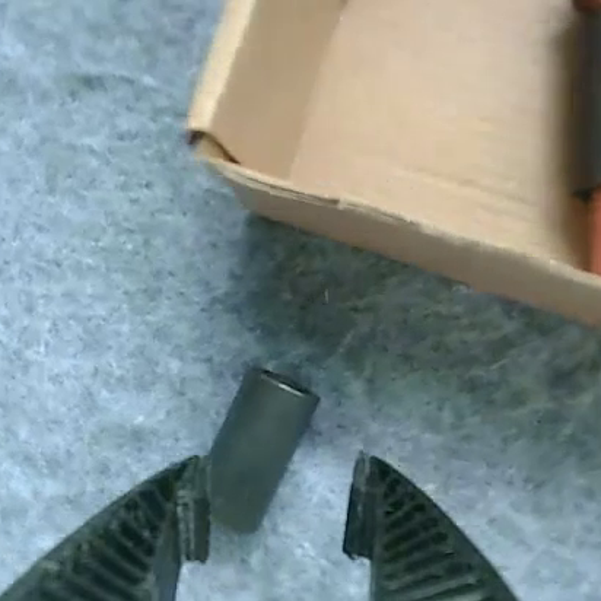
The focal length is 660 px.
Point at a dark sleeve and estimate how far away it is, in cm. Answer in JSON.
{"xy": [260, 447], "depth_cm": 14.4}
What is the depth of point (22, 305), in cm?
17.4
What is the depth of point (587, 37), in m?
0.135
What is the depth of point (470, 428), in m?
0.149
